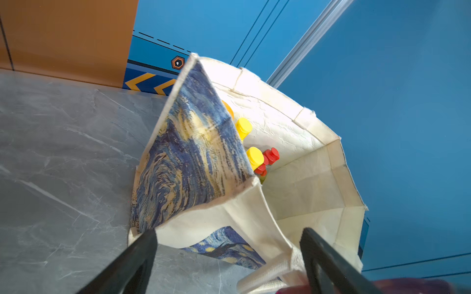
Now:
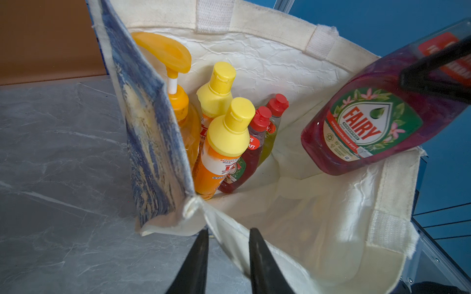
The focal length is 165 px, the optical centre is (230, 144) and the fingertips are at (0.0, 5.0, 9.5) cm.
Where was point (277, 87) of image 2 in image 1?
[271, 139]
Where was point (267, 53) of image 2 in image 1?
[270, 115]
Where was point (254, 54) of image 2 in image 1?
[261, 113]
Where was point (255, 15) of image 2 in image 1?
[269, 91]
